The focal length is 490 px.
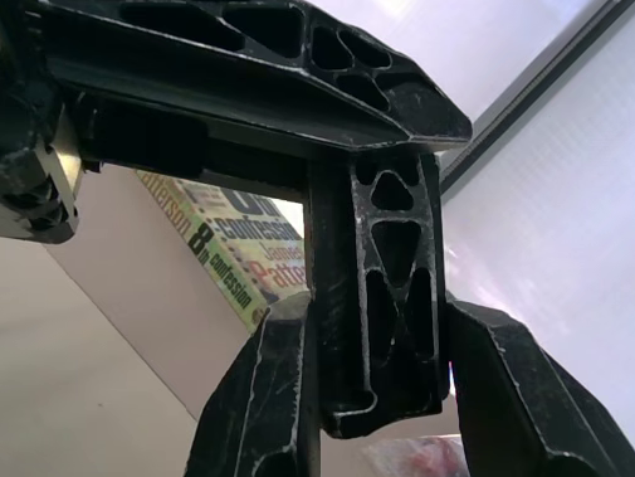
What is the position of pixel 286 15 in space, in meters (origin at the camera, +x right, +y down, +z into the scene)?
(-0.005, -0.039, 0.087)

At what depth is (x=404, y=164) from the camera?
98 millimetres

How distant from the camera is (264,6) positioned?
85 millimetres

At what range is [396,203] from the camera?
0.326 feet

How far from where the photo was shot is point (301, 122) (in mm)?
84

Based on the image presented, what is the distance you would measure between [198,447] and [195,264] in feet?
1.44

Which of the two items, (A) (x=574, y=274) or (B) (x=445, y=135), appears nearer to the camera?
(B) (x=445, y=135)

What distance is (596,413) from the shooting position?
2.45 inches

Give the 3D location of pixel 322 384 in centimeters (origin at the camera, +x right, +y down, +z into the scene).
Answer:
(0.1, 2.6, 8.8)

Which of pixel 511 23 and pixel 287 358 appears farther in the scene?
pixel 511 23

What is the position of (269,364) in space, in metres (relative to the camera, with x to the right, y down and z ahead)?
(-0.007, 0.018, 0.071)

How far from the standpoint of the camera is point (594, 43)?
31.43 inches

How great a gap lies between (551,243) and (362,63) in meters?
0.84

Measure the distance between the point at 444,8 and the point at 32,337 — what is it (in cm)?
79.6

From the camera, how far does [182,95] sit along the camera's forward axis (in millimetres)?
77

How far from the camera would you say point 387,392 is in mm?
89

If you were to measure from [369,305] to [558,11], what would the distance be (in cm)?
89.5

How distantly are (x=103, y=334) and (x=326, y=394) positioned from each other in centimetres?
30.3

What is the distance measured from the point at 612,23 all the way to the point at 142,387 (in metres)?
0.88

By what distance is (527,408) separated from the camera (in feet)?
0.20

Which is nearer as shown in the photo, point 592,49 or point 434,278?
point 434,278

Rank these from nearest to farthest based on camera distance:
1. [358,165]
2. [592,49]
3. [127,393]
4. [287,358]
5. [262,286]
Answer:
[287,358] < [358,165] < [127,393] < [262,286] < [592,49]

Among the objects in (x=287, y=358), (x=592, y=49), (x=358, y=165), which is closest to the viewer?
(x=287, y=358)
